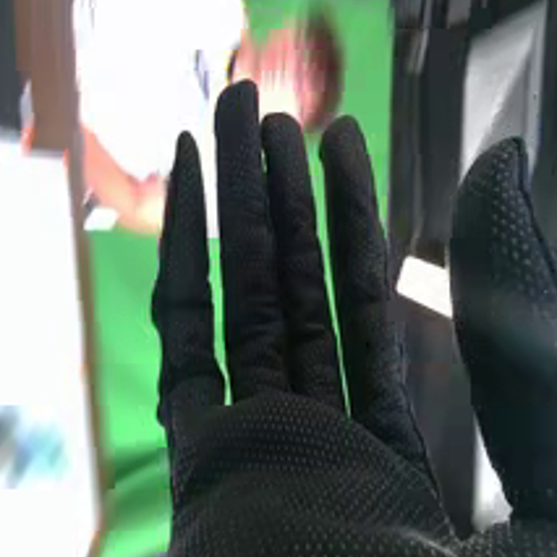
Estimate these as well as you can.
Prompt: Along the viewing direction, how far away is the white sheet @ (30, 275), in m? No need to be exact.
Response: 0.29 m

Prompt: which one closer to camera, the spot at (186, 16) or the spot at (364, 19)?
Response: the spot at (186, 16)

Prompt: what is distance of the spot at (385, 152) to the camera
Report lengths in m. No need to be exact.
Response: 1.44 m

Prompt: I need to know: is the spot at (30, 168) nearer the camera than the spot at (121, 534) is?
Response: yes

Prompt: Range to the spot at (341, 16), in m? No need to be exact.
Response: 1.35 m

Prompt: What's the spatial distance between the white sheet @ (30, 275) and the spot at (30, 168), in m? No need to be exact.
Response: 0.06 m

Prompt: Let me know the depth of the spot at (61, 330). Report lengths in m. No need to be exact.
Response: 0.34 m

